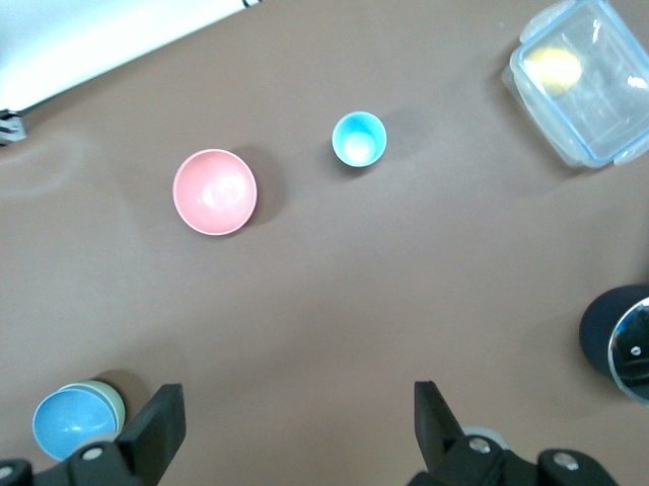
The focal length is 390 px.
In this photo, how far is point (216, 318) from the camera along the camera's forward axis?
2.250 ft

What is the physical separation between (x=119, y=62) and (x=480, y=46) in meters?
0.590

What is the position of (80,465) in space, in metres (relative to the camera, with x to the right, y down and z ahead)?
(-0.062, 0.056, 0.098)

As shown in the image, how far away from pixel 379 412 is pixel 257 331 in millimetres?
253

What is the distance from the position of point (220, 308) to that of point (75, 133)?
40.0cm

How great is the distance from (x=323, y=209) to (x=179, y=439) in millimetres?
524

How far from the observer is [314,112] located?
2.089 feet

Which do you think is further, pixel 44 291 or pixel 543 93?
pixel 44 291

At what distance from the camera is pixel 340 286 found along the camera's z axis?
658mm

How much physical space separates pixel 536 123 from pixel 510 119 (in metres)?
0.042

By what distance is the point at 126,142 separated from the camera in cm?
67.4

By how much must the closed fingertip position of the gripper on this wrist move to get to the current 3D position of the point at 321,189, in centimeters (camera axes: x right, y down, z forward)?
(0.3, -15.0, 48.3)

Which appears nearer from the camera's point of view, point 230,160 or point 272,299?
point 230,160

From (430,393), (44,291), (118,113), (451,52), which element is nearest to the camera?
(430,393)

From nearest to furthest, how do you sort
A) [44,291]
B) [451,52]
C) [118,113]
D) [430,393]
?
[430,393] → [451,52] → [118,113] → [44,291]

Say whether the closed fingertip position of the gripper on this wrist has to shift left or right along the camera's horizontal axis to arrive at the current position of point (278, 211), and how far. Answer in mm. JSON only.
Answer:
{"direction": "left", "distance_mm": 70}

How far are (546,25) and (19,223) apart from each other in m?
0.916

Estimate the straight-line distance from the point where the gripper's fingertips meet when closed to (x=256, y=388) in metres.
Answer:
0.573

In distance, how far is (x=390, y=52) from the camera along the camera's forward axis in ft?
2.020

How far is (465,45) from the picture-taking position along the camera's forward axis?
604 mm

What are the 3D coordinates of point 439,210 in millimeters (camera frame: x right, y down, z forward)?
(181, -56, 631)

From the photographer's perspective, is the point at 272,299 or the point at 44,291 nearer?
the point at 272,299

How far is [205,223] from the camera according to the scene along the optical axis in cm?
64.5

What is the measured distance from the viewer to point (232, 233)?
0.669 metres

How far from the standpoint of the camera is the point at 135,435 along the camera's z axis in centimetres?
11.4

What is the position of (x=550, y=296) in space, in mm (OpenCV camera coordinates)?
(358, 83, 626)

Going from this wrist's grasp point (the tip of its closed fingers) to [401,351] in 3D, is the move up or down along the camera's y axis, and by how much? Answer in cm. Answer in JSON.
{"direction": "down", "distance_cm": 12.0}
